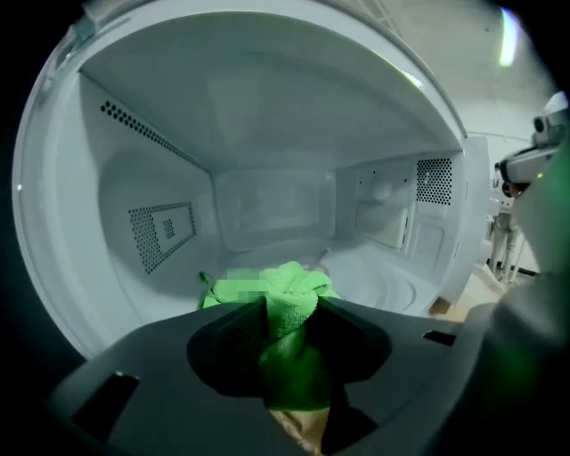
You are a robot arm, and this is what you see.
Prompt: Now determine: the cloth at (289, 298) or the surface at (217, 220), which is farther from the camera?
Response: the surface at (217, 220)

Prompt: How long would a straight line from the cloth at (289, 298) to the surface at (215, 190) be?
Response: 24.3 cm

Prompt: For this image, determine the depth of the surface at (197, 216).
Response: 19.6 cm

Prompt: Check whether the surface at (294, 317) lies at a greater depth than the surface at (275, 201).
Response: nope

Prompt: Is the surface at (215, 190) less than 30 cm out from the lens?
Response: yep

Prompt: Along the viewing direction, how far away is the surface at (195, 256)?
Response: 17.7 cm

